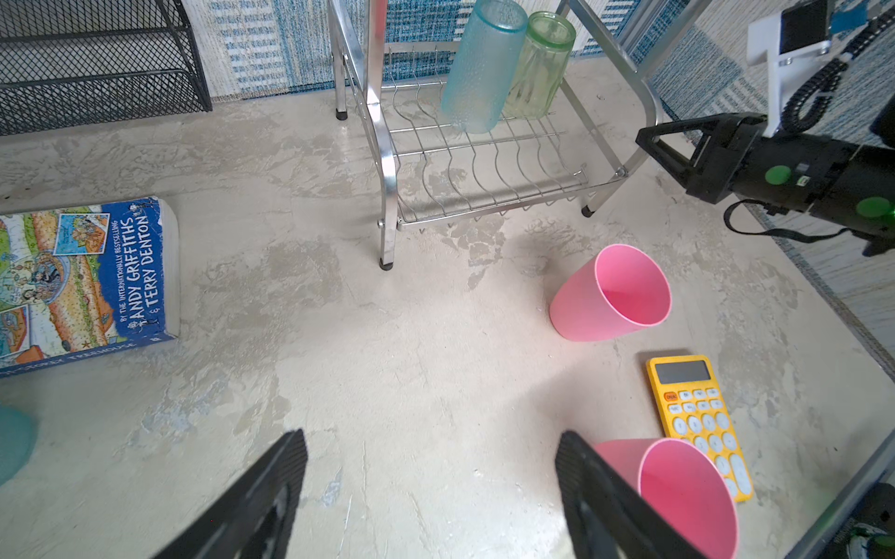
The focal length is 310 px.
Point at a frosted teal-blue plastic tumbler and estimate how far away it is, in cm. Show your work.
Location: (480, 78)
Edges: (456, 55), (513, 74)
Size in the image = √((513 - 456)² + (74 - 55)²) = 60 px
Real size ≈ 7.0 cm
Distance from the camera = focal length · real size / size in the image = 310 · 7.0 / 60 = 36.2 cm
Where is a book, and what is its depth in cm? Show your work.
Location: (88, 261)
Edges: (77, 207), (95, 356)
Size in the image = √((95 - 77)² + (356 - 207)²) = 150 px
Real size ≈ 13.4 cm
Distance from the camera = focal length · real size / size in the image = 310 · 13.4 / 150 = 27.7 cm
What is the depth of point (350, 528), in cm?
26.5
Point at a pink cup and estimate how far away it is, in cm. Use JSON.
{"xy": [632, 301], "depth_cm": 33.6}
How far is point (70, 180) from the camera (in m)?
0.339
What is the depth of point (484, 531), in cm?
28.1
